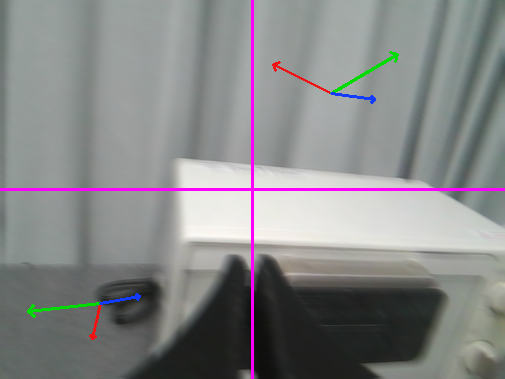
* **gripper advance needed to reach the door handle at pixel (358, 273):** 7 inches
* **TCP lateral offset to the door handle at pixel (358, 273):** 4 inches right
